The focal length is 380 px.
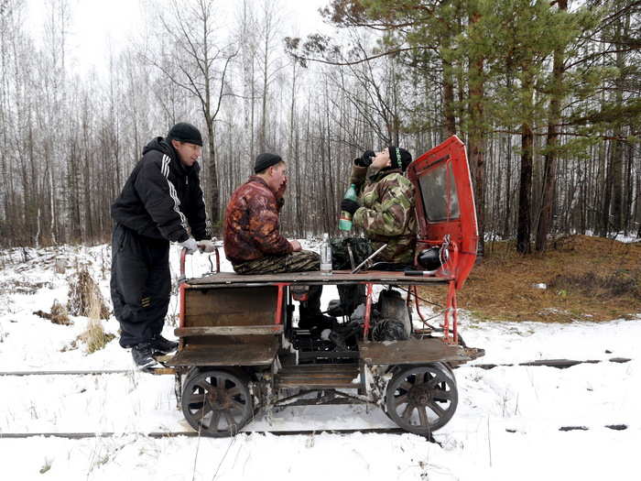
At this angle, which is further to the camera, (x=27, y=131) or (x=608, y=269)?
(x=27, y=131)

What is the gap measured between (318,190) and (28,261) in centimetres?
1847

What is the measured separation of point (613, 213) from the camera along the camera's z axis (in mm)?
19922

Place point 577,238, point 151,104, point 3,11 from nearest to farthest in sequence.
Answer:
point 577,238 → point 3,11 → point 151,104

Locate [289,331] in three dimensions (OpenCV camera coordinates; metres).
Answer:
(-0.36, 1.05, 4.43)

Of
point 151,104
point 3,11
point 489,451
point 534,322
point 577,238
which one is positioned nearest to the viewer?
point 489,451

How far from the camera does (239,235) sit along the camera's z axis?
3689mm

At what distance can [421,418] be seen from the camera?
10.3 ft

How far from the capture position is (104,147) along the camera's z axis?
28.4 meters

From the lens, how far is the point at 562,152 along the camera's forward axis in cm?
909

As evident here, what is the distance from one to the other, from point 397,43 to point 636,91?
881 centimetres

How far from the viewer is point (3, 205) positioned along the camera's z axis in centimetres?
2061

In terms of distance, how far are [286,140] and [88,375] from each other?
95.5 feet

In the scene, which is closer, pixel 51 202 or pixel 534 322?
pixel 534 322

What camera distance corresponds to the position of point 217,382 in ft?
10.5

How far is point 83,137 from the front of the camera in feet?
85.6

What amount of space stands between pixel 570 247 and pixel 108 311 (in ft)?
44.3

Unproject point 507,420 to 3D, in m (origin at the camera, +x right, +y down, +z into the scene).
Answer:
(1.65, 1.58, 3.37)

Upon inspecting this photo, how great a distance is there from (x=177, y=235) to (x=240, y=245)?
633 millimetres

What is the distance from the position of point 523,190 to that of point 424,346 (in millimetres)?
11288

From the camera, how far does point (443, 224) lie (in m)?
4.14

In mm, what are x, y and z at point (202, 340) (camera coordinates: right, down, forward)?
(-1043, 885, 3383)

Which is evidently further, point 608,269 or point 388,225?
point 608,269
